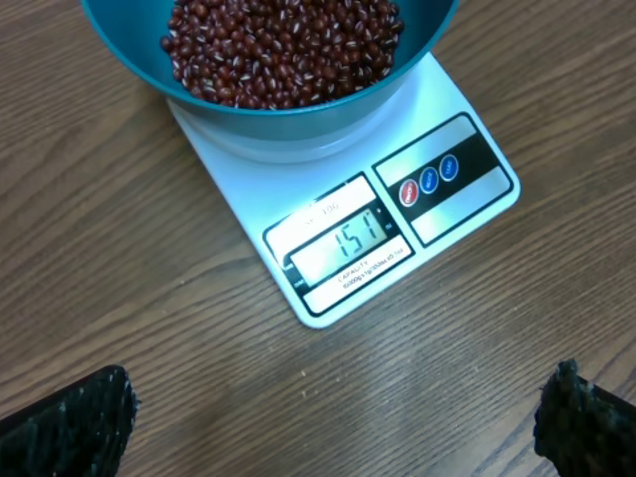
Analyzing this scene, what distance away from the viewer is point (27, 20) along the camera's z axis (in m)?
0.298

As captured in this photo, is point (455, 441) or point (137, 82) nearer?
point (455, 441)

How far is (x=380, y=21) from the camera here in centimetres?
23.0

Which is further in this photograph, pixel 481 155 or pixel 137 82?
pixel 137 82

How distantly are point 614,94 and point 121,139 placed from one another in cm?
32.4

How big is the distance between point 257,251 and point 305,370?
0.074 meters

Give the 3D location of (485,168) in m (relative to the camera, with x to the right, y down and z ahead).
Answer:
(0.099, -0.041, 0.247)

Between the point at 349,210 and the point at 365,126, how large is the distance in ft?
0.155

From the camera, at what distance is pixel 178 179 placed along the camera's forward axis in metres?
0.270

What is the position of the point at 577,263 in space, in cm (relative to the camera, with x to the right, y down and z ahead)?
(15.8, 1.5, 25.1)

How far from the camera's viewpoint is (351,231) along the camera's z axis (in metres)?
0.241

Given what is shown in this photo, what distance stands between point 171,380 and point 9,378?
89 mm

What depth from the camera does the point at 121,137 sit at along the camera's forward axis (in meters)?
0.277

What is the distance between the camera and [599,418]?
0.074m

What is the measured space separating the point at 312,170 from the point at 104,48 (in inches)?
6.68

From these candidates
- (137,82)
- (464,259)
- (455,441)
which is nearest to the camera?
(455,441)

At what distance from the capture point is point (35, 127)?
280 millimetres

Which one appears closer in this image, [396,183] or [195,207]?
[396,183]

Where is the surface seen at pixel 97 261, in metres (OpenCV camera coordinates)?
(-0.129, 0.014, 0.259)

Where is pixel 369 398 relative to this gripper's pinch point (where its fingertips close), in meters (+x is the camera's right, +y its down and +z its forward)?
(0.023, 0.055, 0.143)

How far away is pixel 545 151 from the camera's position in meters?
0.267

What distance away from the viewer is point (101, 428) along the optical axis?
87 mm

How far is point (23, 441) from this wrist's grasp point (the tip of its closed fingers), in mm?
57

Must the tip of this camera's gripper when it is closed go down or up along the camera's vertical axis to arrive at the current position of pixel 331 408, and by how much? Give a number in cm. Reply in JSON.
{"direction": "down", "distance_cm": 6.0}

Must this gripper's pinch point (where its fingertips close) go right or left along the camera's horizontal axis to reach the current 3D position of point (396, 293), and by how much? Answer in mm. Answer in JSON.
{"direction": "right", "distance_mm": 41}

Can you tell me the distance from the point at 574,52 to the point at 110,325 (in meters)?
0.344

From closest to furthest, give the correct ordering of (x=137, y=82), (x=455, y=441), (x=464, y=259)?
(x=455, y=441)
(x=464, y=259)
(x=137, y=82)
